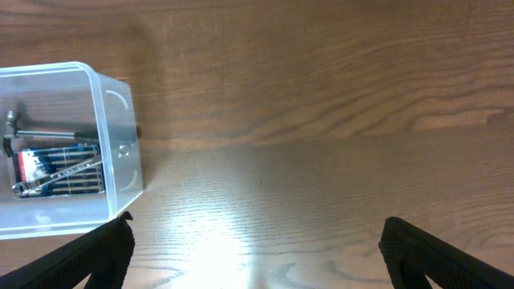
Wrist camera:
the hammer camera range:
36.5 centimeters.
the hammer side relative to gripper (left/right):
Left.
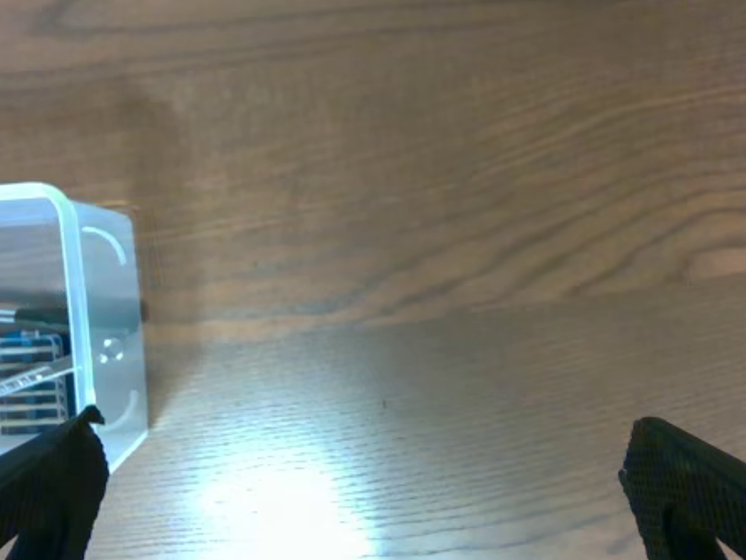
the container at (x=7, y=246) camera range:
39.4 centimeters.
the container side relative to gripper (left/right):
Left.
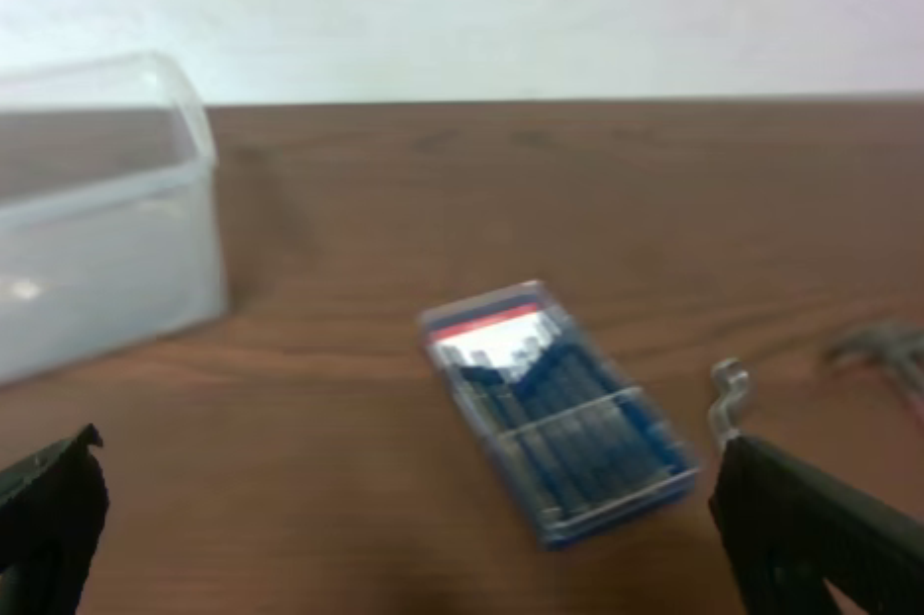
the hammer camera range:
32.2 centimeters.
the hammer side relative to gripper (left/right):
Right.
